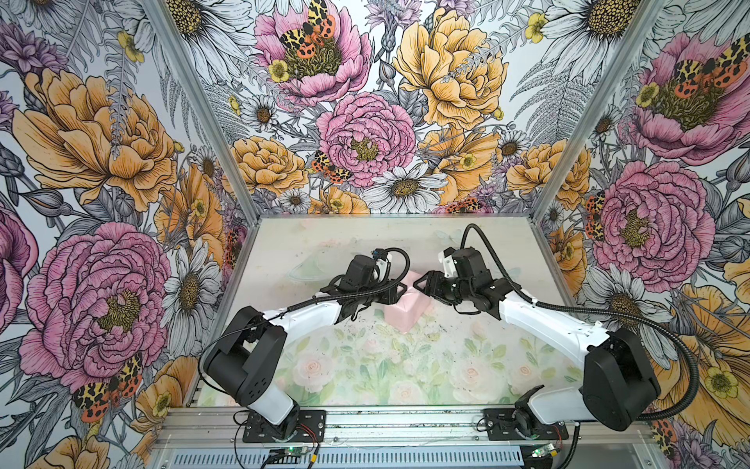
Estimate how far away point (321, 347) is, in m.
0.886
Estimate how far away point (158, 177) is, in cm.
74.9
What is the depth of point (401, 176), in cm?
114.2
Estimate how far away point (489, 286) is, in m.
0.637
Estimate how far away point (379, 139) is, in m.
1.027
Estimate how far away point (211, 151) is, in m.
0.994
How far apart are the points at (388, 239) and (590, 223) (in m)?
0.693
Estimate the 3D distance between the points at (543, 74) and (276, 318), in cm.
98.2
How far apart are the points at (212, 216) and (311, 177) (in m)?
0.369
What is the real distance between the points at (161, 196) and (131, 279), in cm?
22.1
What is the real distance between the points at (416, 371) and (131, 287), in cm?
73.3
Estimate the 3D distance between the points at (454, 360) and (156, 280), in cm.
82.3
